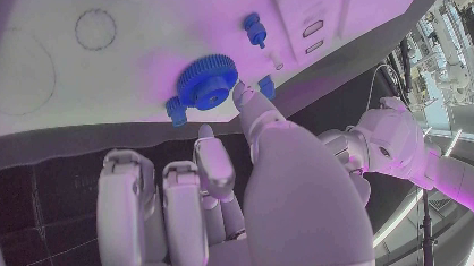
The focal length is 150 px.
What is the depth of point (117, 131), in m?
0.134
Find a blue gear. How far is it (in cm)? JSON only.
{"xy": [206, 83], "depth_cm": 12.6}
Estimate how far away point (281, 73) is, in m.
0.220
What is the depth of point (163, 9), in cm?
6.3
